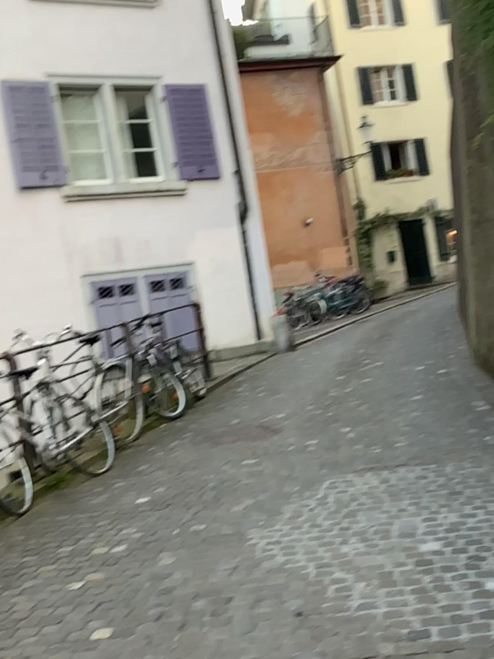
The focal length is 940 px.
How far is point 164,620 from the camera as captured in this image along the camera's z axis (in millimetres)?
3938

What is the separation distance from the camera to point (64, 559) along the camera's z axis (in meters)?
4.98

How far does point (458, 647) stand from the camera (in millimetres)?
3295

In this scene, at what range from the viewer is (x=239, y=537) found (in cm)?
488

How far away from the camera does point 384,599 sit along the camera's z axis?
382 cm

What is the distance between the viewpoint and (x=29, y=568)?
16.2 feet
